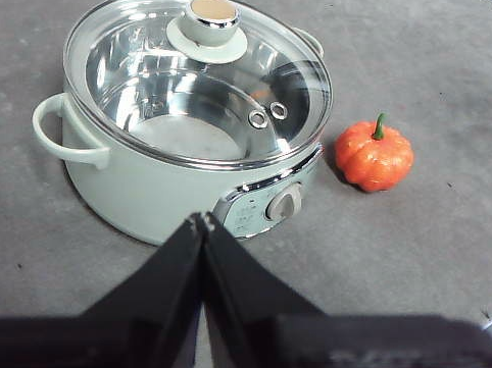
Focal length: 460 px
I need the width of the orange pumpkin near (x=374, y=156). (in centimeters)
Answer:
7.9 centimetres
How far is the pot near (x=192, y=107) located from the green stem near (x=379, y=134) in centimeters?
Answer:
20.8 centimetres
How far apart, point to point, are the orange pumpkin near (x=374, y=156) and the lid near (x=186, y=77) in centimeters?
Answer:
21.8 centimetres
